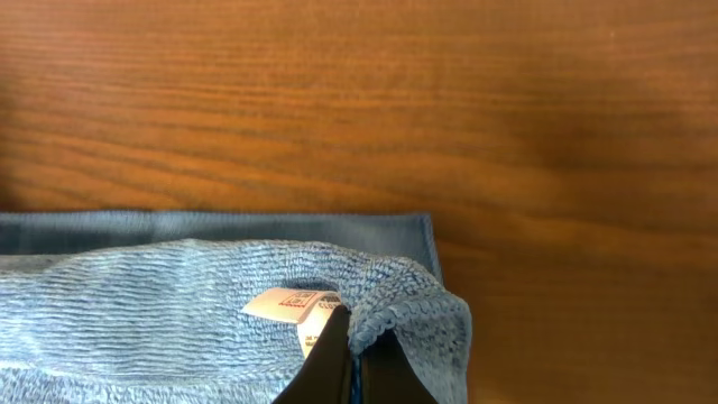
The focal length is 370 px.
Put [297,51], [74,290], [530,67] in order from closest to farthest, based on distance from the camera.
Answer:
[74,290]
[530,67]
[297,51]

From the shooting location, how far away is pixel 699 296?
0.494 ft

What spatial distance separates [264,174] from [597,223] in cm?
16.4

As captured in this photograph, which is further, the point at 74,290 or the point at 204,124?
the point at 204,124

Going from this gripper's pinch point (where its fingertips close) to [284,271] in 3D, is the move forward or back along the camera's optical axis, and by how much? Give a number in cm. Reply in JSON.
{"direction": "forward", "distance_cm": 6.7}

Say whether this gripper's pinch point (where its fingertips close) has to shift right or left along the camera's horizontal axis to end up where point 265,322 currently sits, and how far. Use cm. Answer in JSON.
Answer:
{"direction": "left", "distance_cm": 3.9}

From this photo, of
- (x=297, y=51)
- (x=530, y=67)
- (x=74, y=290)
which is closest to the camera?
(x=74, y=290)

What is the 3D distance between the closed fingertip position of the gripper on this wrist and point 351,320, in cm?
1.8

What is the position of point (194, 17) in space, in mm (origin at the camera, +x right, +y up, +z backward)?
(-107, 122, -240)

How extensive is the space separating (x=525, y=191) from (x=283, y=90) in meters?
0.14

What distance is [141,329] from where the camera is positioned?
0.528 ft

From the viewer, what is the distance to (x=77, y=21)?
0.25m

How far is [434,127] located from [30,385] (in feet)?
0.75

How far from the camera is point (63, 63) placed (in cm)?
24.1

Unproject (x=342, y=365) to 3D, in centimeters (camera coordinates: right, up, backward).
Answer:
(-0.2, -2.8, -6.2)

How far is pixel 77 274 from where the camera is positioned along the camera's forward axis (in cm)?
17.1

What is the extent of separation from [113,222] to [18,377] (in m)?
0.08

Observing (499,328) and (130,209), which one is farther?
(130,209)

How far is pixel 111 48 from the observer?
0.787 ft

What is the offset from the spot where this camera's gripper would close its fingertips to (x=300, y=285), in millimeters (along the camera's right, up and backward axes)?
(-24, -2, -63)

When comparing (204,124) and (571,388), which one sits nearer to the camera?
(571,388)

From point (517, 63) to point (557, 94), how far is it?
27mm

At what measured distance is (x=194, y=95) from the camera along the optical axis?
21.8 cm

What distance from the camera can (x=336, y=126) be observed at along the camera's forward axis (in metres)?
0.20

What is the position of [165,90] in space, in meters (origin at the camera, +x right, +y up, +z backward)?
(-0.117, 0.068, -0.223)

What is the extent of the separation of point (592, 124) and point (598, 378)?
0.387 feet

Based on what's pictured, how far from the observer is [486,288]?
0.16 meters
